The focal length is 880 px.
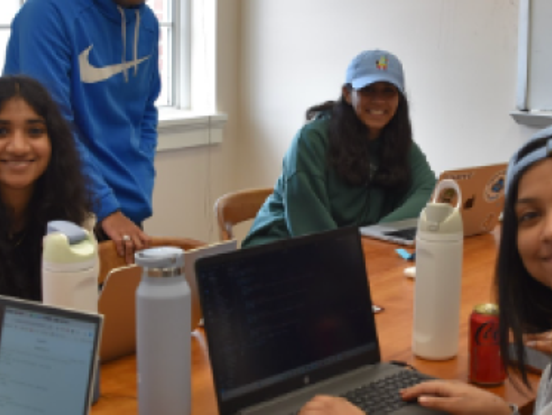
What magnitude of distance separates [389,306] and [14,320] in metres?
1.02

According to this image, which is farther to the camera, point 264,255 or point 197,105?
point 197,105

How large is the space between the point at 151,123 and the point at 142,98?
0.14 metres

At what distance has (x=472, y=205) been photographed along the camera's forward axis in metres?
2.55

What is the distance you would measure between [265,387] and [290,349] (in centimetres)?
7

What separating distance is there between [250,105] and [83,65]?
2060 millimetres

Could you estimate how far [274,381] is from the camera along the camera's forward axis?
1.36m

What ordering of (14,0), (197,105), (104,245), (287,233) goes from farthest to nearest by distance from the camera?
(197,105) > (14,0) > (287,233) > (104,245)

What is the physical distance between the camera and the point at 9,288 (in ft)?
6.26

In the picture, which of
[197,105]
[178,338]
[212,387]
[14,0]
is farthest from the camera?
[197,105]

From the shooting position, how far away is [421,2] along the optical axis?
3.90m

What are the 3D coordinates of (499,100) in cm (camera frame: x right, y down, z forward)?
(95, -46, 370)

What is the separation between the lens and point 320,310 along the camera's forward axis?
1.43m

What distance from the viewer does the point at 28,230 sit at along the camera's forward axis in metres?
2.02

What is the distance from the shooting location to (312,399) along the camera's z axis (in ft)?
4.38

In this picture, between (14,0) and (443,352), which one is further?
(14,0)

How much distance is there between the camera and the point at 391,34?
4.04m

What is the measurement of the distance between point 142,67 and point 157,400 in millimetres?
1784

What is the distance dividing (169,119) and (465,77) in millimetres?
1401

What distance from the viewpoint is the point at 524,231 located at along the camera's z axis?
125cm

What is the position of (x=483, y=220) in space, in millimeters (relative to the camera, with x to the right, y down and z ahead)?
(629, 38, 2641)

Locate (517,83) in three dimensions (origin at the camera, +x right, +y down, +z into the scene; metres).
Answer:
(1.00, -0.52, 3.60)

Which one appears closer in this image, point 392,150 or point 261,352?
point 261,352
